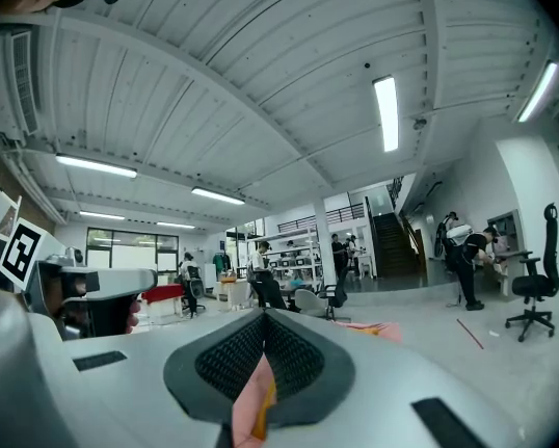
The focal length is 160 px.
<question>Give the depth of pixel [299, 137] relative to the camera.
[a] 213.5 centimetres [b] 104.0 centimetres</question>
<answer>a</answer>
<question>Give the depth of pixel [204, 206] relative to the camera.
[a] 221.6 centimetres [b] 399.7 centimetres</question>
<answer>b</answer>
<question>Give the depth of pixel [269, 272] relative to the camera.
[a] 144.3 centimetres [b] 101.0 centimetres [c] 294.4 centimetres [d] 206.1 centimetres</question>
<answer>d</answer>
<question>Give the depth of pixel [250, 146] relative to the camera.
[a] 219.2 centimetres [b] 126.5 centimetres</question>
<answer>a</answer>
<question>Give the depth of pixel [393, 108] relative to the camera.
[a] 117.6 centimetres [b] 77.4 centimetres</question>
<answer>a</answer>
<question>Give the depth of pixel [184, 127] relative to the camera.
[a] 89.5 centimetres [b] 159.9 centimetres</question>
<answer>b</answer>
